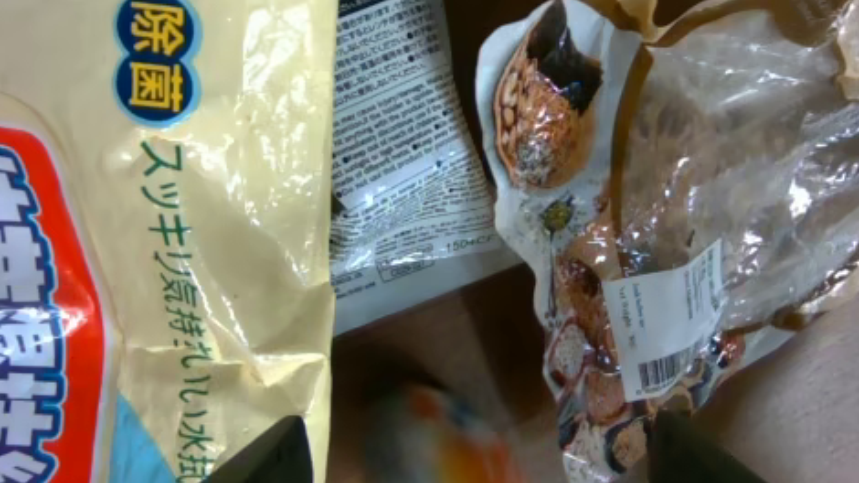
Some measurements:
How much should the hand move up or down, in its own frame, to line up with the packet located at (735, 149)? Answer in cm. The up/down move of the end effector in its own frame that lines it up with the packet located at (735, 149) is 2.0cm up.
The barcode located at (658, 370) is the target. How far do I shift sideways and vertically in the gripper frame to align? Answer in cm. It's 5.6cm to the right and 4.9cm down in the gripper's frame.
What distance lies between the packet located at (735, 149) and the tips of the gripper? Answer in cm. The gap is 11.8cm.
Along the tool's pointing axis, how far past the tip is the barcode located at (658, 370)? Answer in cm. The barcode located at (658, 370) is 7.9cm ahead.
